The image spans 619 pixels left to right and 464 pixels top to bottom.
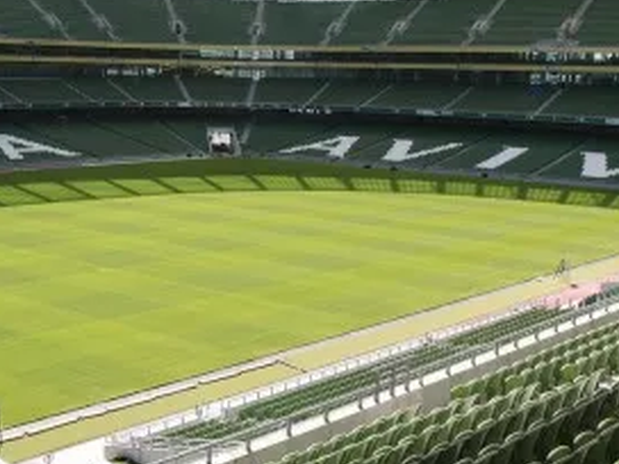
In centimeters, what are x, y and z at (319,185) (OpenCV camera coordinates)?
(51, -245, 5805)

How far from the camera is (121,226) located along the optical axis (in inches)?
1720

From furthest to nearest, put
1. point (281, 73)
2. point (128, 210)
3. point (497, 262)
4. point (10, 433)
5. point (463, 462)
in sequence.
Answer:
point (281, 73)
point (128, 210)
point (497, 262)
point (10, 433)
point (463, 462)

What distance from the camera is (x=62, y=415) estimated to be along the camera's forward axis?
21.0 m

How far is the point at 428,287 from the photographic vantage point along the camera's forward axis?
111 feet

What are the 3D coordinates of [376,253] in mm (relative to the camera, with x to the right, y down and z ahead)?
(2323, 750, 39174)

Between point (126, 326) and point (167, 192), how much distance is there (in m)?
27.1

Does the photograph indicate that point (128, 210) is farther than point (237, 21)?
No

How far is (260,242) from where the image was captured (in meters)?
40.9

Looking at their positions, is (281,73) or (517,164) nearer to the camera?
(517,164)

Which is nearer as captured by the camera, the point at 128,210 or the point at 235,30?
the point at 128,210

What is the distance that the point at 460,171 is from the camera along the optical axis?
199ft

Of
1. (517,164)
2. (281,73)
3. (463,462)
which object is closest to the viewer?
(463,462)

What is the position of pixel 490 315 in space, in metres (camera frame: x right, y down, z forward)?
(4.68, 2.16, 29.48)

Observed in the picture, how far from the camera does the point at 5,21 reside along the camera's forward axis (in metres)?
63.9

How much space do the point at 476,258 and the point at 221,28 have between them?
4067 centimetres

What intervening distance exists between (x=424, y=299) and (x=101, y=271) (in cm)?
1004

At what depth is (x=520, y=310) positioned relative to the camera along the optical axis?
1156 inches

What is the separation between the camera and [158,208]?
49.1 meters

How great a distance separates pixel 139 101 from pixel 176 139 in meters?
4.29

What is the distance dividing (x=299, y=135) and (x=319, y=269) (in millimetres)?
34202

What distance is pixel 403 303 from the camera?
31.6 m

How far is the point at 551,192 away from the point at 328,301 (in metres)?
26.9
